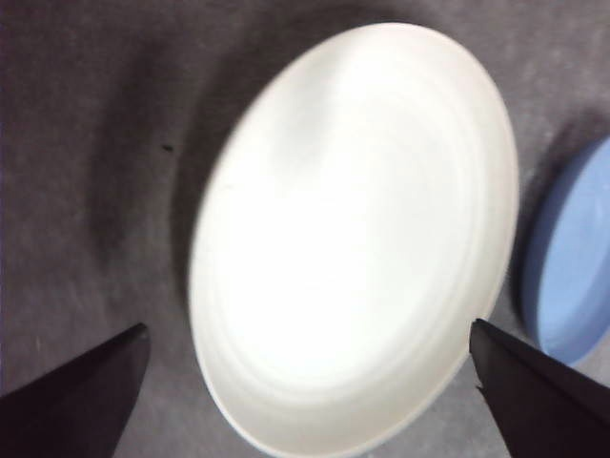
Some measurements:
[request] What's the spatial distance between the empty glossy blue plate at (572, 267) and the empty round cream matte plate at (357, 239), in centimeters?
[reply] About 24.5cm
[request] Find the depth of the empty round cream matte plate at (357, 239). Give it in centimeters.
[reply] About 22.5cm
[request] Guess how far the spot at (556, 142) is from the lens. Give it in centimeters.
[reply] About 32.1cm
[request] Figure out the depth difference between the spot at (410, 65) and the closer spot at (29, 319)
Give it in centimeters.
[reply] About 5.4cm
[request] How far into the scene is the empty glossy blue plate at (572, 267), counting from the camera, in centimeters?
[reply] About 36.8cm
